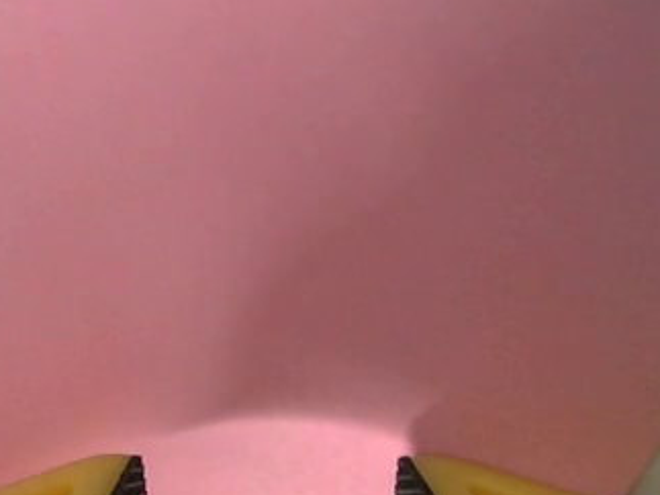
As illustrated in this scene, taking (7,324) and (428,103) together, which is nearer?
(428,103)

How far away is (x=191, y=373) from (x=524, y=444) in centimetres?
4.8

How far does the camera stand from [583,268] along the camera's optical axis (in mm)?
74

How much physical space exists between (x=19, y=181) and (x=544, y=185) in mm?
79

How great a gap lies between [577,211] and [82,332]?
7.7 centimetres

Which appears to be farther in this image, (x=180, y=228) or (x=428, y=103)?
(x=180, y=228)

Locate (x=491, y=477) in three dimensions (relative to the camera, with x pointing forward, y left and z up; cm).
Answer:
(8.5, -1.6, -2.3)

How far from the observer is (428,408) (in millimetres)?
90

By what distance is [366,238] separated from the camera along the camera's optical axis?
0.09m

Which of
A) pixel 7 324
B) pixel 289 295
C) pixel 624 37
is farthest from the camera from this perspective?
pixel 7 324

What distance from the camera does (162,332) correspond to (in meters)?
0.11

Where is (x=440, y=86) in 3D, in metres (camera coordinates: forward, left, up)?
(0.075, -0.010, 0.015)

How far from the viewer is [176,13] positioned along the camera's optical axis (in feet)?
0.30

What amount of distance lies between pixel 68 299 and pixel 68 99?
0.100ft

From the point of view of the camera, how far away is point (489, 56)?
0.07 meters

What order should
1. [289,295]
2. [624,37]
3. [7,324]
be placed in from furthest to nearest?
[7,324]
[289,295]
[624,37]

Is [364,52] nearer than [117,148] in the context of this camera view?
Yes

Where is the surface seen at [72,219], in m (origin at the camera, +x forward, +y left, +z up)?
(0.116, 0.038, 0.004)

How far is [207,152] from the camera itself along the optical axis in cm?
9.7

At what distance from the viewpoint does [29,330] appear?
119 mm

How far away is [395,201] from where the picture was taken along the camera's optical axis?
8.3cm

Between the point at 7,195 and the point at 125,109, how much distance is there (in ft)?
0.09

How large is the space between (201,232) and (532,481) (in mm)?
48
